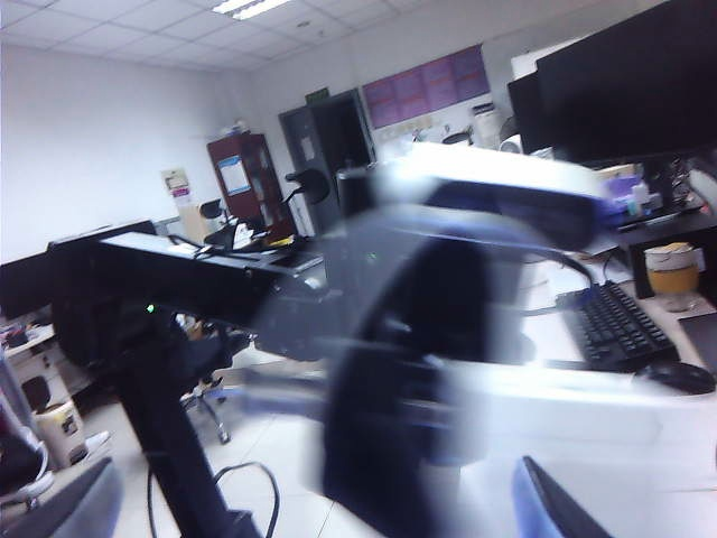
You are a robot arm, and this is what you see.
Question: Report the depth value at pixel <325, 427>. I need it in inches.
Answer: I'd say 7.2in.

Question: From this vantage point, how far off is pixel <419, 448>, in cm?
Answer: Somewhere near 16.7cm.

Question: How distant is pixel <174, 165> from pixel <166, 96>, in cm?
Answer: Close to 80.4cm.

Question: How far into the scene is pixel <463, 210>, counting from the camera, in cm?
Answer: About 17.4cm.

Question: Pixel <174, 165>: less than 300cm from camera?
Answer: no

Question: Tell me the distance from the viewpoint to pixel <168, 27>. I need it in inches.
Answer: 195.5in, roughly.

